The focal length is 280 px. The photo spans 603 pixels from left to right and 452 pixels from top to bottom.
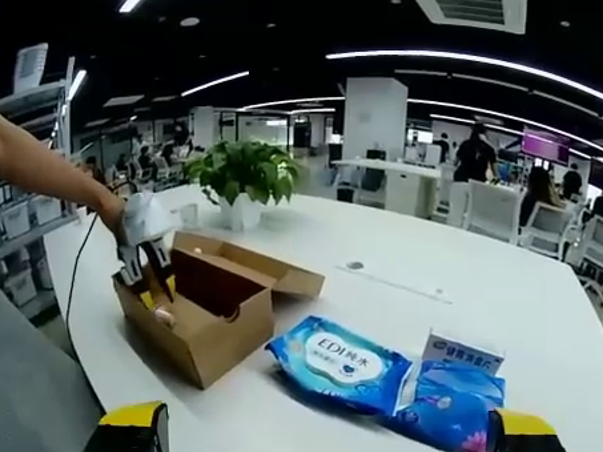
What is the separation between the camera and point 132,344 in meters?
0.387

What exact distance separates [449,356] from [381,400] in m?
0.126

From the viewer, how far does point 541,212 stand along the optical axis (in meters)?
1.764

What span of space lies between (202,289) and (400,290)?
40.5 centimetres

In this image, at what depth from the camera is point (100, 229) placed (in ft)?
3.441

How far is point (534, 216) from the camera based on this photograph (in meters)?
1.807

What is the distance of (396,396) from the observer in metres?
0.266

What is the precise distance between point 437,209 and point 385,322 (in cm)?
301.9

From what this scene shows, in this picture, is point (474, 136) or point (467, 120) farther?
point (467, 120)

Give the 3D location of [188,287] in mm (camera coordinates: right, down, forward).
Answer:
(-236, 119, 539)

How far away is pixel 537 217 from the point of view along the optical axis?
71.01 inches

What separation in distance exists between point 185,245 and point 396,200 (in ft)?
9.964

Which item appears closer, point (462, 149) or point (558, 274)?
point (558, 274)

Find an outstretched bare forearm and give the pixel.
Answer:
(33, 162)

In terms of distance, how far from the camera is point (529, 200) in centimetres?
183.7

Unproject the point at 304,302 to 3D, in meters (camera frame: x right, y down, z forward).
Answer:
(0.004, 0.145, 0.522)

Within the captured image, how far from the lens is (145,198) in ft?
1.174

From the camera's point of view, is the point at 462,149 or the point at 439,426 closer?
the point at 439,426
